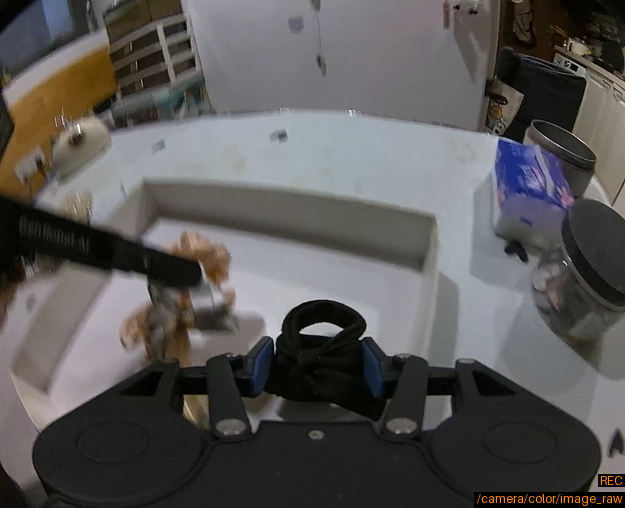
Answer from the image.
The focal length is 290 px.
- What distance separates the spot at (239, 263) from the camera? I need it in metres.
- It's roughly 0.250 meters from the lens.
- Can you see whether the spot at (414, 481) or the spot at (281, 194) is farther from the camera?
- It's the spot at (281, 194).
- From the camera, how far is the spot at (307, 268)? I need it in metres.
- Roughly 0.239 meters from the viewpoint.
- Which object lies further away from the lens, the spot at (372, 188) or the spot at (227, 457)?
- The spot at (372, 188) is further away.
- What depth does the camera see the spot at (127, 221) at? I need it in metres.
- About 0.277 meters from the camera.
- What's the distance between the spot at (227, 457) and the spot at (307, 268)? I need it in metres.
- Roughly 0.194 meters in a straight line.
